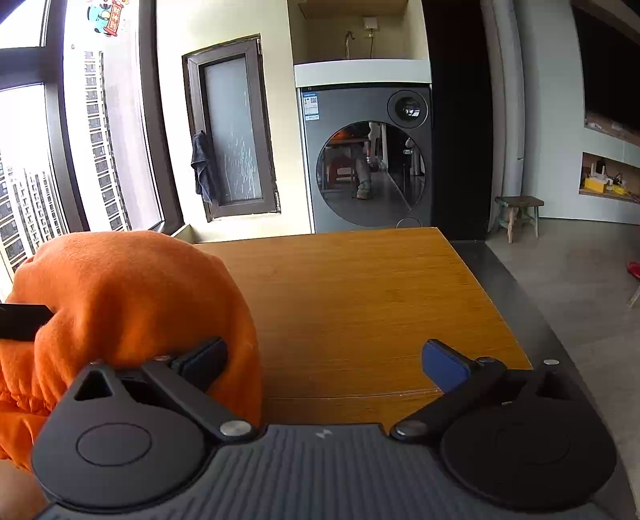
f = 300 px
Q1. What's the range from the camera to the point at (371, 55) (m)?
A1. 1.70

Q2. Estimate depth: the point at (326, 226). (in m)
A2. 1.52

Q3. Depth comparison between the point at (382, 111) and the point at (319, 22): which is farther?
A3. point at (319, 22)

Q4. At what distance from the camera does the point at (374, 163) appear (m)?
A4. 1.34

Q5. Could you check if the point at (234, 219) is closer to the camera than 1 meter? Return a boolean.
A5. false

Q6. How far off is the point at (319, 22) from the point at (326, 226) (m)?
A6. 1.53

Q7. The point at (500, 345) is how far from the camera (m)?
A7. 0.18

